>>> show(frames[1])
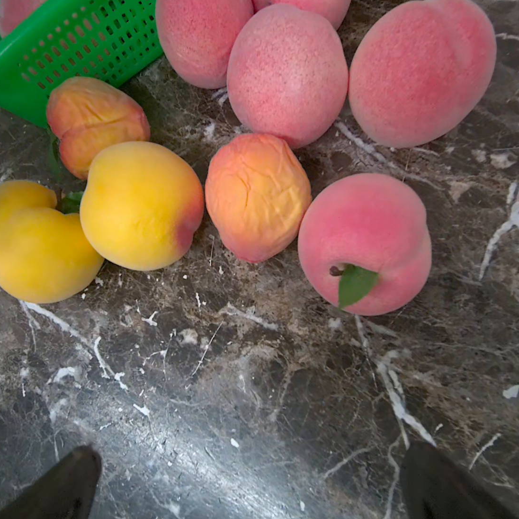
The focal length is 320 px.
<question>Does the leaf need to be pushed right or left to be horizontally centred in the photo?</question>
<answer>left</answer>
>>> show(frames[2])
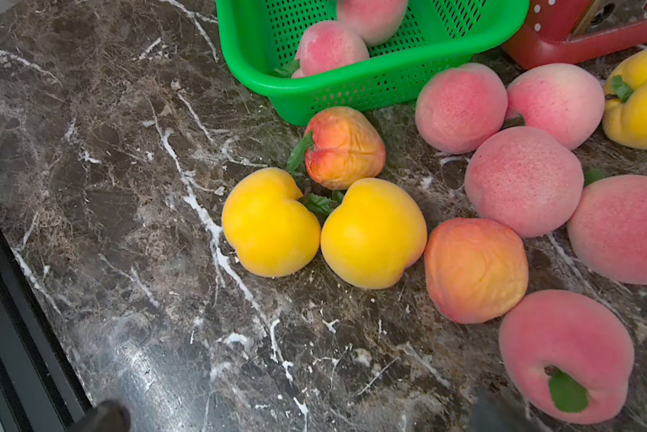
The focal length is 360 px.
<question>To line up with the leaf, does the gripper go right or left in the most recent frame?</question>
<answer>right</answer>
